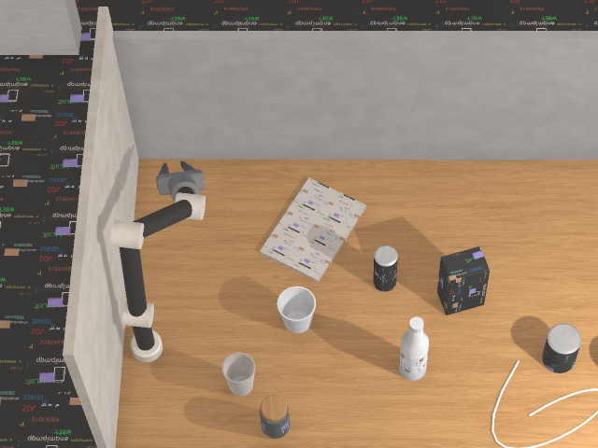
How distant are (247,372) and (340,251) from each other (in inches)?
15.05

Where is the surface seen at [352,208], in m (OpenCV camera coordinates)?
(0.127, -0.036, 3.718)

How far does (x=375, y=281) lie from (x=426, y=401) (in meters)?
0.306

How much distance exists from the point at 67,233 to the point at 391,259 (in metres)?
1.410

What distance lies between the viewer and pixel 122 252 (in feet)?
10.549

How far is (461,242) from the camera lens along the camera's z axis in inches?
144.74

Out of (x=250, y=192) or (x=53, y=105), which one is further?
(x=53, y=105)

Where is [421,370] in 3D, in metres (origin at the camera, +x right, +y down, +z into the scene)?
(0.271, 0.322, 3.470)

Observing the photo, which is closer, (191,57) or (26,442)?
(191,57)

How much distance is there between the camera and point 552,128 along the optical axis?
3.659 metres

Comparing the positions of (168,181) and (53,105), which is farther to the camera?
(53,105)

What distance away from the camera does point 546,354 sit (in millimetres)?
3471

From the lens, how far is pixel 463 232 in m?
3.688

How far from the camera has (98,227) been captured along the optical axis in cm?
320.9

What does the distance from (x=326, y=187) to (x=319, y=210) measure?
6.6 cm

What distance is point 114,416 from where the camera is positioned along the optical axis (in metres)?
3.435

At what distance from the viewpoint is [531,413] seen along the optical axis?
11.333 feet
